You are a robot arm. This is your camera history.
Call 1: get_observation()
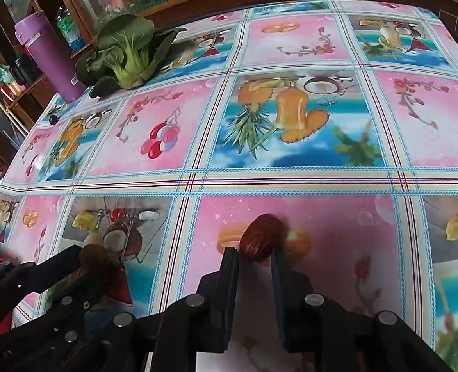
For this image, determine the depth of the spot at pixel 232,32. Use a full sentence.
The estimated depth of the spot at pixel 232,32 from the camera is 12.0 inches.
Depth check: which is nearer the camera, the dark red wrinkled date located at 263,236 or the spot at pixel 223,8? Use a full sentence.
In the comparison between the dark red wrinkled date located at 263,236 and the spot at pixel 223,8, the closer to the camera is the dark red wrinkled date located at 263,236.
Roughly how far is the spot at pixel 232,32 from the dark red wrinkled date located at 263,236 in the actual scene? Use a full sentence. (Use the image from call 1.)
The vector from the spot at pixel 232,32 to the dark red wrinkled date located at 263,236 has a length of 12.4 inches.
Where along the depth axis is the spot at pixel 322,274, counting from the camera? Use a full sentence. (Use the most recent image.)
From the lens, the spot at pixel 322,274 is about 4.4 inches away.
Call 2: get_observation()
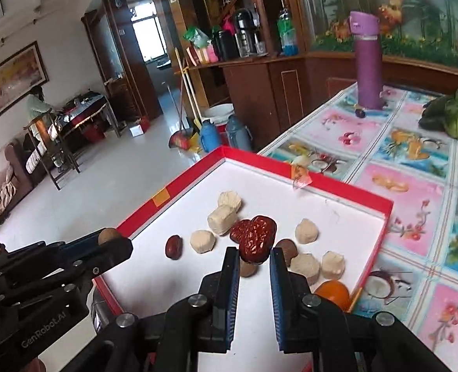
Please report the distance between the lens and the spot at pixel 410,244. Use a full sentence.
The spot at pixel 410,244 has a depth from the camera of 7.6 inches.
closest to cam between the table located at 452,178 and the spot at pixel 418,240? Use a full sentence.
In this photo, of the table located at 452,178 and the spot at pixel 418,240, the one closer to the camera is the spot at pixel 418,240.
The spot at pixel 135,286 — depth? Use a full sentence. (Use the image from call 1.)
Looking through the camera, the spot at pixel 135,286 is about 5.5 inches away.
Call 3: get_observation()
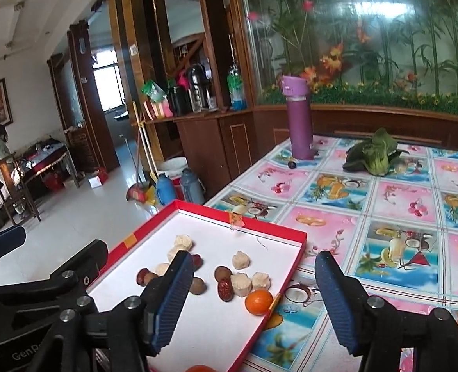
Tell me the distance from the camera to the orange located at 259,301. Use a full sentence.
The camera sees the orange located at 259,301 at a depth of 9.4 inches.
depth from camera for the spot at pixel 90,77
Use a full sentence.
The spot at pixel 90,77 has a depth from the camera of 115.0 inches.
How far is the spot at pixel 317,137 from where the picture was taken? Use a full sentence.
In this image, the depth of the spot at pixel 317,137 is roughly 29.4 inches.
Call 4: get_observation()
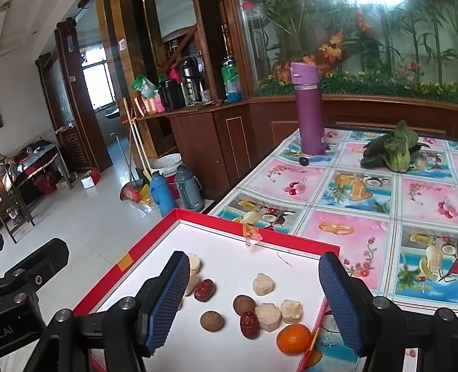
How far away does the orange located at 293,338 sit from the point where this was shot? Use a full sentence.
The distance between the lens and the orange located at 293,338 is 6.9 inches.
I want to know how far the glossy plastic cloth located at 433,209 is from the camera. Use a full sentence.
The image puts the glossy plastic cloth located at 433,209 at a depth of 11.3 inches.
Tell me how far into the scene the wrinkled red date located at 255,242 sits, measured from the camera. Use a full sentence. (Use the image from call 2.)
Relative to the camera, the wrinkled red date located at 255,242 sits at a depth of 4.6 inches.
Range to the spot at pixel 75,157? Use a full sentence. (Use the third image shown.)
By my estimate, the spot at pixel 75,157 is 150.4 inches from the camera.
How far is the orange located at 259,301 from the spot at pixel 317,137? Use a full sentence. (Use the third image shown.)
In the real scene, the orange located at 259,301 and the spot at pixel 317,137 are separated by 25.2 inches, point to point.
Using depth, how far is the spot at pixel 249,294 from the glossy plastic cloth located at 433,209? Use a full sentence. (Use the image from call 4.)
distance from the spot at pixel 249,294 to the glossy plastic cloth located at 433,209 is roughly 12.8 inches
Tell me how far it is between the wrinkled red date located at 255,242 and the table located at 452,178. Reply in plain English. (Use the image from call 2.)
Straight-line distance, the wrinkled red date located at 255,242 to the table located at 452,178: 12.8 inches.
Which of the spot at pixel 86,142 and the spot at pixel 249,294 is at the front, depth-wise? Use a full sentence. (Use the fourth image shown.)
Of the spot at pixel 86,142 and the spot at pixel 249,294, the camera is closer to the spot at pixel 249,294.
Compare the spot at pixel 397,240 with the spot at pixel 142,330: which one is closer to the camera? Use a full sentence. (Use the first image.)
Between the spot at pixel 397,240 and the spot at pixel 142,330, the one more in the foreground is the spot at pixel 142,330.
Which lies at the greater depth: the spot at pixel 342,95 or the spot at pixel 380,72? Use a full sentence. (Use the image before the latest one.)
Ranking the spot at pixel 342,95 and the spot at pixel 380,72 by depth, the farther comes out as the spot at pixel 342,95.
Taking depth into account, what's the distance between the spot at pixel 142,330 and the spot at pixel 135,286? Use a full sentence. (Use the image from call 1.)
The 3D distance between the spot at pixel 142,330 and the spot at pixel 135,286 comes to 3.2 inches.
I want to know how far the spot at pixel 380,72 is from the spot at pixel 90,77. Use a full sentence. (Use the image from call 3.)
The straight-line distance between the spot at pixel 380,72 and the spot at pixel 90,77 is 142.9 inches.
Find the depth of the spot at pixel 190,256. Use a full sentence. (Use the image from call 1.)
The spot at pixel 190,256 appears at a camera distance of 5.5 inches.
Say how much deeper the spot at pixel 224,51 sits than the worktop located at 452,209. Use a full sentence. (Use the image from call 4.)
Behind the worktop located at 452,209, at a greater camera distance, sits the spot at pixel 224,51, by 48.5 inches.
